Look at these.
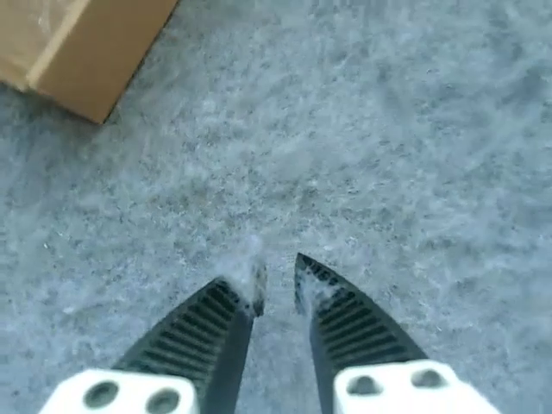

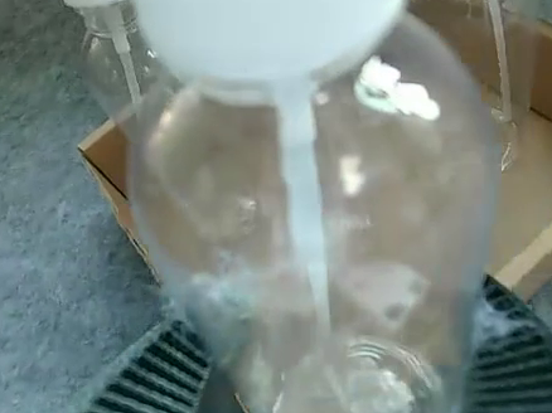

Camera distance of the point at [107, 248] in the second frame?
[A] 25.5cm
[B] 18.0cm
A
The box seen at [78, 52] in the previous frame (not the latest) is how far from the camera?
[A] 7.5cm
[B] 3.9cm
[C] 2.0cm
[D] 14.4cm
D
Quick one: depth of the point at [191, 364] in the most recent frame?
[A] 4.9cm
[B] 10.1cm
B
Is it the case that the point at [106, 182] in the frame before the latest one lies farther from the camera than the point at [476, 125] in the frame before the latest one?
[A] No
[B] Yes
B
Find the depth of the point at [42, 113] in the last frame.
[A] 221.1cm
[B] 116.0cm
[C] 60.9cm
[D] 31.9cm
D
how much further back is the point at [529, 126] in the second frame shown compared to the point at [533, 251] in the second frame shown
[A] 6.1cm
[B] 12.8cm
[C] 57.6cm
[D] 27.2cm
A
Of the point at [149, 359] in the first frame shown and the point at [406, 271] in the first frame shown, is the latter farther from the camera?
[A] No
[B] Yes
B
